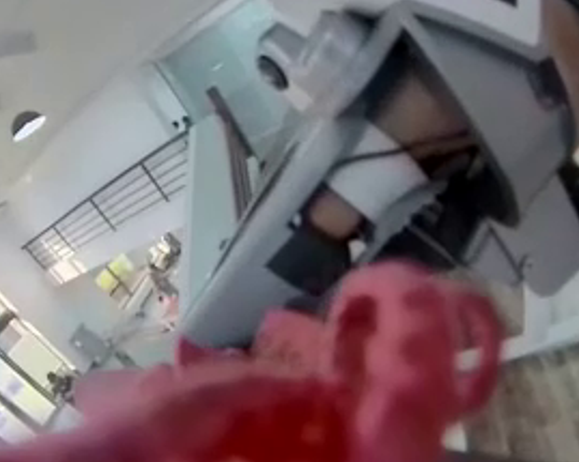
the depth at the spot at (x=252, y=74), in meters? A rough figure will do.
5.21 meters

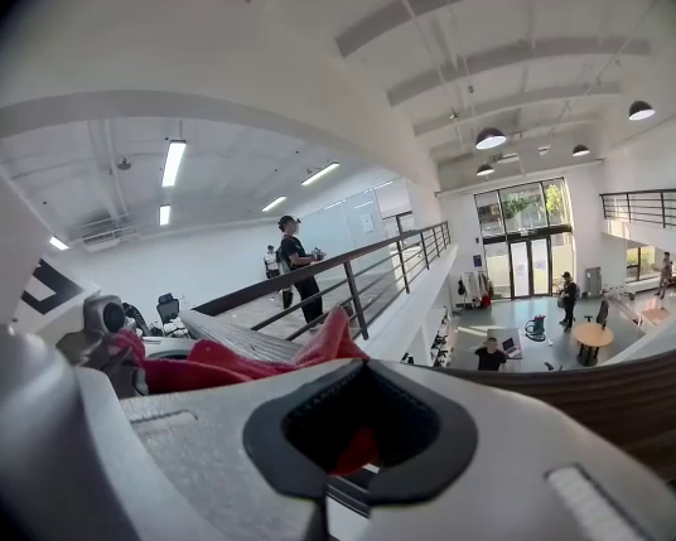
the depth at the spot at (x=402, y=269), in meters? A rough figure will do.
2.53 meters

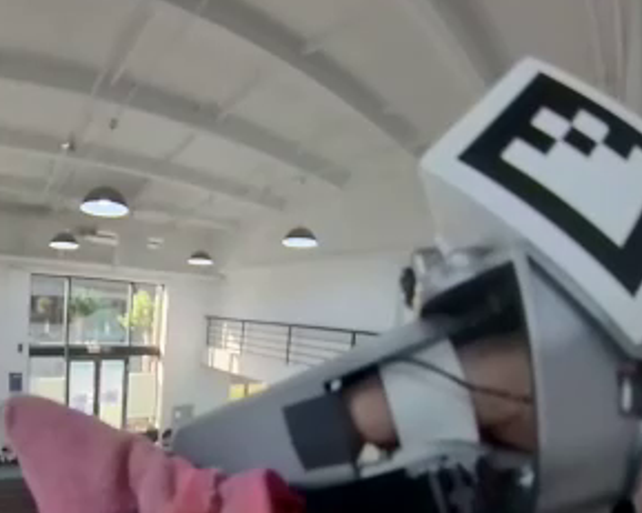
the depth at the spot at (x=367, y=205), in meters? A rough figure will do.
5.94 meters

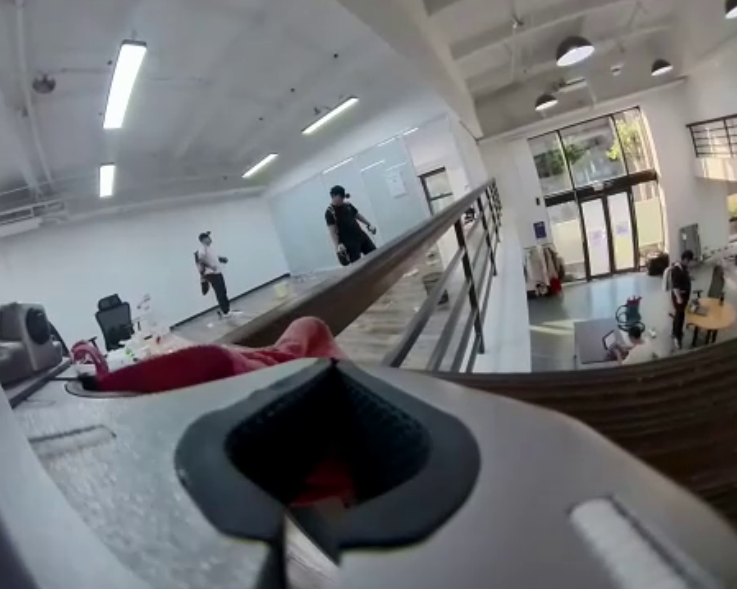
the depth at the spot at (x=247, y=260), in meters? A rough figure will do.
5.45 meters

